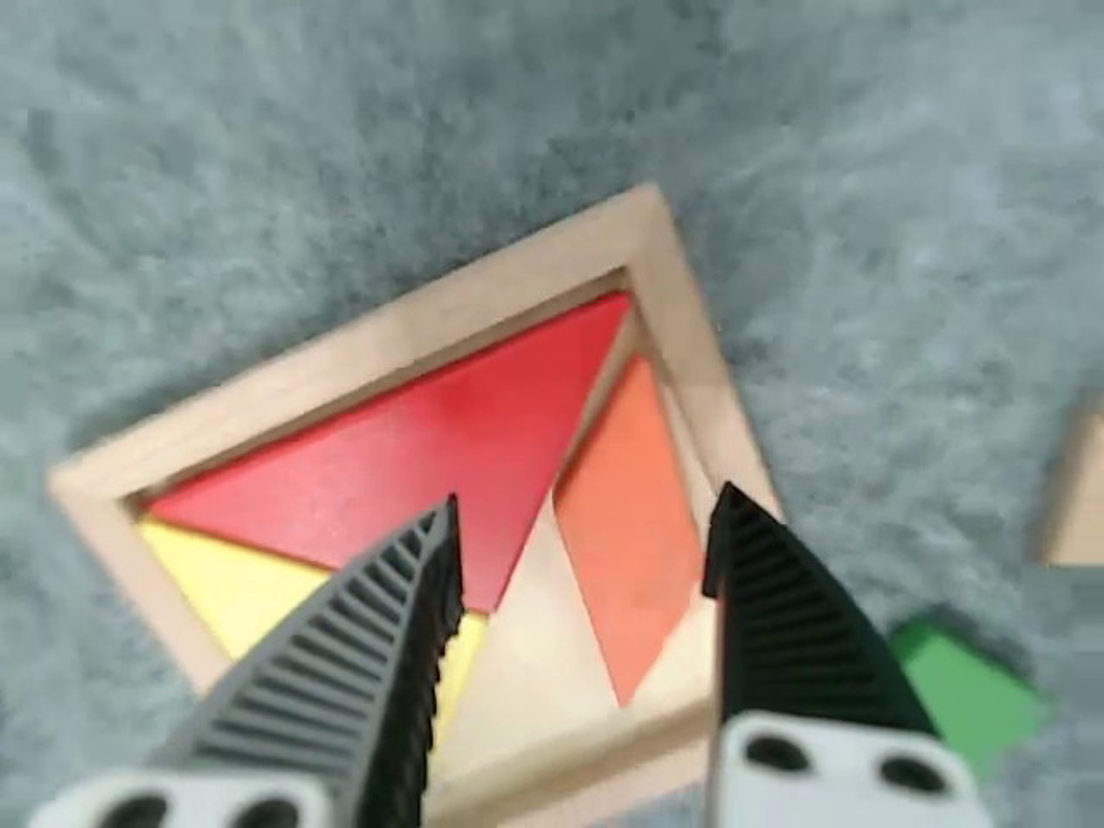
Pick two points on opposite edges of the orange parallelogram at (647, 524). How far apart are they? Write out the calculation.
Real span ~ 2.5 cm
Endpoints: (567, 546), (692, 513)
Span in pixels = sqrt((692 - 567)**2 + (546 - 513)**2) = 129 px
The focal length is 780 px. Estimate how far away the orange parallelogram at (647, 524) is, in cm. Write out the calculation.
Depth = focal length * real span / span in pixels = 780 * 2.5 / 129 = 15.1 cm
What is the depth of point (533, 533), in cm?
16.0
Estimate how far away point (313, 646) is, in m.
0.093
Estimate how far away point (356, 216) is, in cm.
14.0
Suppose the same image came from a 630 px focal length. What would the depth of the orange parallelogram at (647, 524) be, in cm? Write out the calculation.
Depth = focal length * real span / span in pixels = 630 * 2.5 / 129 = 12.2 cm
